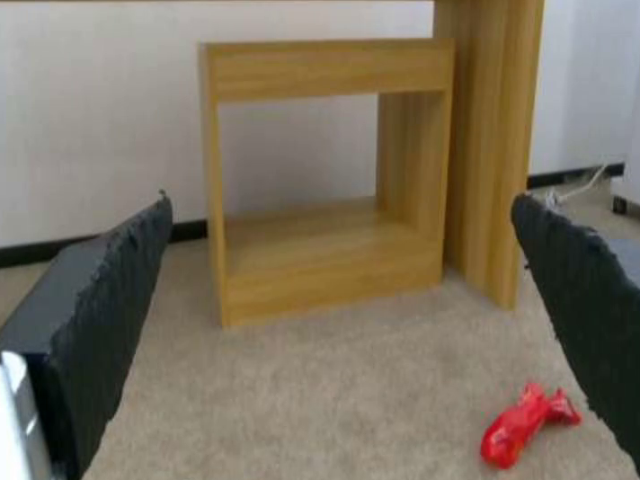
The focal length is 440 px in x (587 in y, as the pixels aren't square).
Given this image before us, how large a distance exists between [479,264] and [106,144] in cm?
111.5

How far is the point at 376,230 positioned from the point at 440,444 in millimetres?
594

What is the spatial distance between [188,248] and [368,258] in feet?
1.99

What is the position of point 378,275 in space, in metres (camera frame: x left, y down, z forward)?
(-0.149, 0.067, 1.110)

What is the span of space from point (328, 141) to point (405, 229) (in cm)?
40.2

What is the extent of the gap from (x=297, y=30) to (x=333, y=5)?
13.6 centimetres

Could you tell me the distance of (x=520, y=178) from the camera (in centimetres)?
99.6

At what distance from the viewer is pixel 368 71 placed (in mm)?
985

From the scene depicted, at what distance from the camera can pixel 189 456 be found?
70.6 cm

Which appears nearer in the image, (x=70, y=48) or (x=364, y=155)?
(x=70, y=48)

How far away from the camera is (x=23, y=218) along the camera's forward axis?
125.6 centimetres

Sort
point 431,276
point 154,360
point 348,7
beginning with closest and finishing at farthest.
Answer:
point 154,360 → point 431,276 → point 348,7

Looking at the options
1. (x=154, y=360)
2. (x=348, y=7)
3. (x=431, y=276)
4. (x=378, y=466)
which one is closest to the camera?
(x=378, y=466)

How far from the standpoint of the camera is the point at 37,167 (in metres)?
1.24

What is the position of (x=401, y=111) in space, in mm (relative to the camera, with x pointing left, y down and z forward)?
(-237, -284, 1255)

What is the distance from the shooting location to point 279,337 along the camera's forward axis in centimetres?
97.4

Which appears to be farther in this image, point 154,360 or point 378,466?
point 154,360

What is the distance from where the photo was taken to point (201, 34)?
1.30 meters

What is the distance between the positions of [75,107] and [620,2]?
2071 mm

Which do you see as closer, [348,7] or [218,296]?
[218,296]

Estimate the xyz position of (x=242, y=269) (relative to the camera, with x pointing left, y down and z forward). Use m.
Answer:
(0.191, 0.052, 1.044)

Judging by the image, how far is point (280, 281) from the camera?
103.3 centimetres

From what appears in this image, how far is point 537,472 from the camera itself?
0.69 meters
